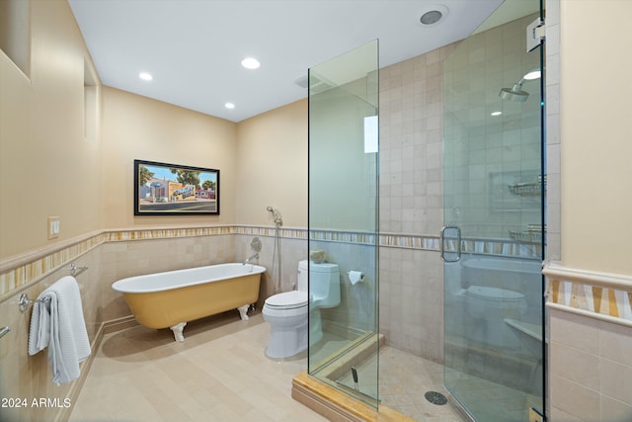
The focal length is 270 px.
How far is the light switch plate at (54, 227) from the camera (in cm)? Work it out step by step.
Opposite edges: (54, 216), (54, 238)
Actual size ≈ 12.4 cm
Size in pixels = 238 - 216 = 22 px
Depth = focal length · actual size / size in pixels = 270 · 12.4 / 22 = 152.2 cm
